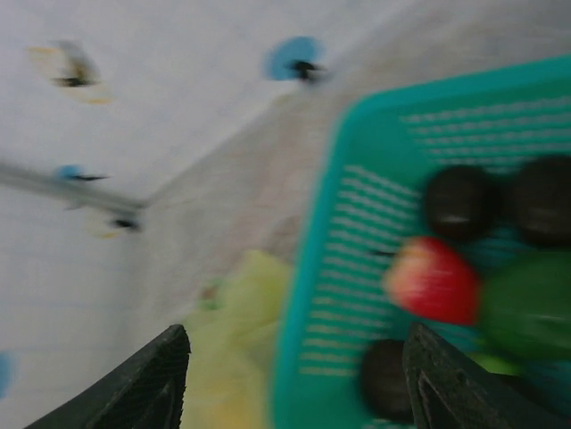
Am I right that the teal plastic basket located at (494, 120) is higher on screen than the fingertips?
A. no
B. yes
B. yes
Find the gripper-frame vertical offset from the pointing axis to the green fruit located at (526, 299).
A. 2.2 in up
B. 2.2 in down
B. 2.2 in down
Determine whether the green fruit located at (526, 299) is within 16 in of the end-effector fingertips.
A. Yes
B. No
A. Yes
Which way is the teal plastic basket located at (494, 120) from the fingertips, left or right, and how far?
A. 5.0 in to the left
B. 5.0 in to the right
B. 5.0 in to the right
